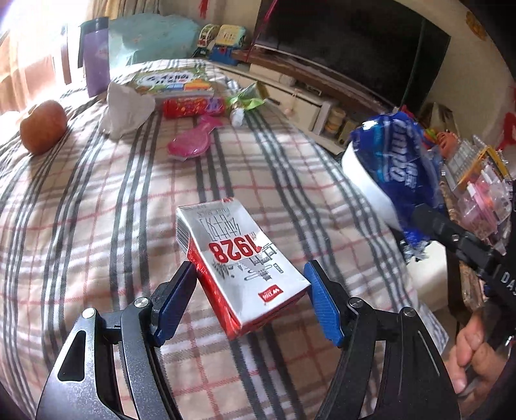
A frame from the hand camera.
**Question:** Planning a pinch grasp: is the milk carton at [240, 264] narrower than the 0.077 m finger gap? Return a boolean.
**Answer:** True

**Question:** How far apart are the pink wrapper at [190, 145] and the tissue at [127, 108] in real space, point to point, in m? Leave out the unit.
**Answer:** 0.109

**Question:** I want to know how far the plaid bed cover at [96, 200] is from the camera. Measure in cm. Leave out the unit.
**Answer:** 14.9

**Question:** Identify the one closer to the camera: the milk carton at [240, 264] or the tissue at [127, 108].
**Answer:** milk carton

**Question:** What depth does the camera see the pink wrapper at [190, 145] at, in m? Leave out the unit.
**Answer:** 0.201

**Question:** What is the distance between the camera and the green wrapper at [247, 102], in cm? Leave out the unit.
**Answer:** 26.6

